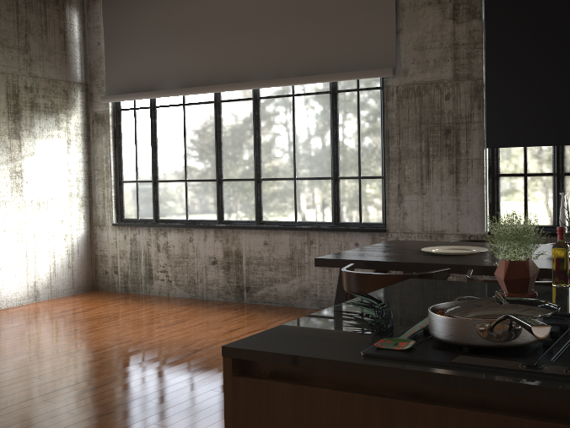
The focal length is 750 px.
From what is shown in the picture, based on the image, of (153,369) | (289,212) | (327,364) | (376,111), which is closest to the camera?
(327,364)

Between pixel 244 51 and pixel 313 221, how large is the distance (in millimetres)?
2330

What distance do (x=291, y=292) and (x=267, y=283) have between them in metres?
0.36

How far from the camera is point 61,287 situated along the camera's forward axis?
1051 centimetres

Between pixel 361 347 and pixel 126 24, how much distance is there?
9.45 m

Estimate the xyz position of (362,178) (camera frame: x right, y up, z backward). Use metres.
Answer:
(0.91, 0.42, -8.85)

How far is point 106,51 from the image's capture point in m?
10.7

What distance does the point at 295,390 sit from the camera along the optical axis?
172cm

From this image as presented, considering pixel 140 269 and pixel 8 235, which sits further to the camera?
pixel 140 269

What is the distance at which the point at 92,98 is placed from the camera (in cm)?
1089

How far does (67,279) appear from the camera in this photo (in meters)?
10.6

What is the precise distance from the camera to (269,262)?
9478 mm

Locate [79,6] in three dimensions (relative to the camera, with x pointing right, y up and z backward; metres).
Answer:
(-2.97, 3.00, -10.75)

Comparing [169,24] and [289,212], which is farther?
[169,24]

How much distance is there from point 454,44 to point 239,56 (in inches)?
111

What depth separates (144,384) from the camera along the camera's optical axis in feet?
19.8

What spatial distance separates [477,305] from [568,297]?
31.2 inches

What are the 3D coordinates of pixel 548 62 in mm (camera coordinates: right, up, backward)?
(2687, 1548, -7620)

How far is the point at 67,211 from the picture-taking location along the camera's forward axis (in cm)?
1060

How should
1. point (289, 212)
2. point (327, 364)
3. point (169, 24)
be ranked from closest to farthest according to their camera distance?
point (327, 364) → point (289, 212) → point (169, 24)

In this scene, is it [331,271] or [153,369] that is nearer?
[153,369]

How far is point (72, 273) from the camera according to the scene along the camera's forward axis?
10700mm
